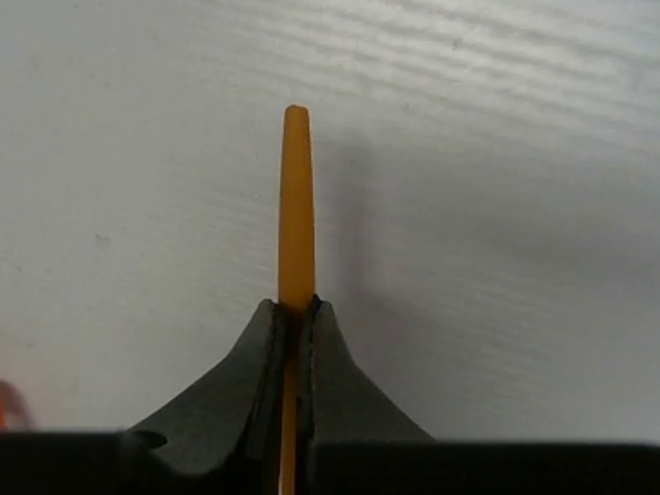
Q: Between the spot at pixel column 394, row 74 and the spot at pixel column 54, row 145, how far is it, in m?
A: 0.098 m
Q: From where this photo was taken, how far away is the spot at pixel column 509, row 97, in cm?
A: 16.9 cm
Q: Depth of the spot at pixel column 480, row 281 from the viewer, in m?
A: 0.179 m
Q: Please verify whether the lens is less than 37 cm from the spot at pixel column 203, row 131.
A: yes
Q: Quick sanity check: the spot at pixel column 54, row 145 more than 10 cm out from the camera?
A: yes
